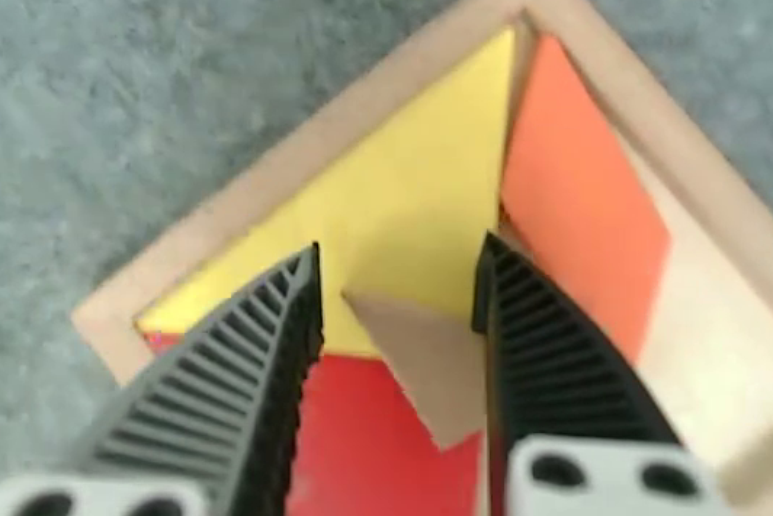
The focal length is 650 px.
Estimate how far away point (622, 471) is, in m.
0.073
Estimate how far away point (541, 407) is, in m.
0.086
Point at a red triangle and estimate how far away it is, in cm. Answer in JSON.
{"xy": [372, 471], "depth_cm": 13.2}
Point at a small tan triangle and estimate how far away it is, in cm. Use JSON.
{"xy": [430, 349], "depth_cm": 13.0}
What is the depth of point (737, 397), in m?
0.138
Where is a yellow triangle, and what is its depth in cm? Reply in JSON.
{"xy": [398, 214], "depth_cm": 13.2}
